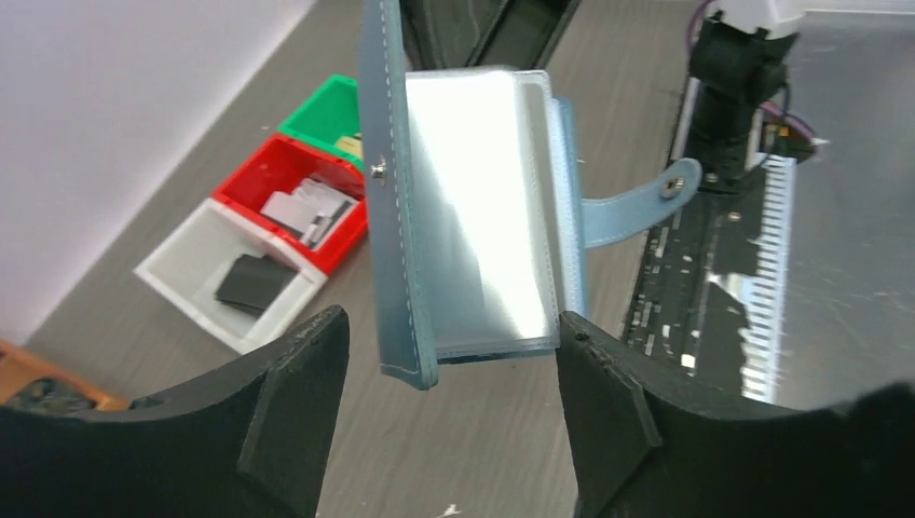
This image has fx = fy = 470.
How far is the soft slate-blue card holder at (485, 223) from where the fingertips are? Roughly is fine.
About 3 cm.
